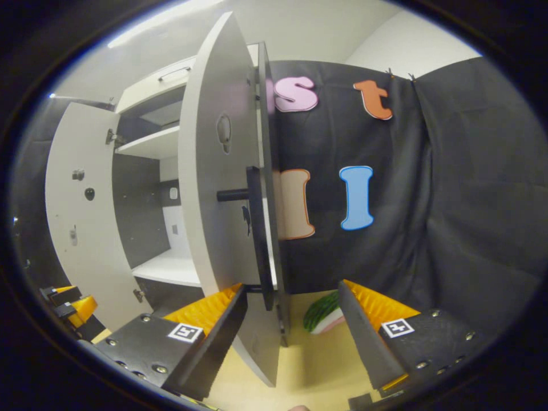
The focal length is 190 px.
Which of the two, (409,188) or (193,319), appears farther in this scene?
(409,188)

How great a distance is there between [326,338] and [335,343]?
41mm

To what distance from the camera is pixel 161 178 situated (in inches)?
24.63

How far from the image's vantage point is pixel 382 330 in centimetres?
5.8

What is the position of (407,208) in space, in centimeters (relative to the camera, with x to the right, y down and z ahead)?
(52.3, 0.8, 58.0)

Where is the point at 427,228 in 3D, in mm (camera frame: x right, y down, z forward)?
(645, 108, 564)

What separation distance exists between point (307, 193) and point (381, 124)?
456 millimetres

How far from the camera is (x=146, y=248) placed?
1.669 feet

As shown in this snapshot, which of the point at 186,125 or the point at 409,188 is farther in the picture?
the point at 409,188

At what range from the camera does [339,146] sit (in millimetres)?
609

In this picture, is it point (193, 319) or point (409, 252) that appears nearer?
point (193, 319)

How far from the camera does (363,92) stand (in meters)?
0.567

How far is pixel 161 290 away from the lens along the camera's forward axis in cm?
52.5

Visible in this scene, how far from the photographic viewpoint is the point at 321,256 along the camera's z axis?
26.07 inches

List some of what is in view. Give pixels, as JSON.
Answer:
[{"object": "dark handle", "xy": [256, 228]}]

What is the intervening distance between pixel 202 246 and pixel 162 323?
2.50 inches

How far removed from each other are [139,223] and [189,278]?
0.297m

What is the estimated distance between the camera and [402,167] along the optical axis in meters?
0.575
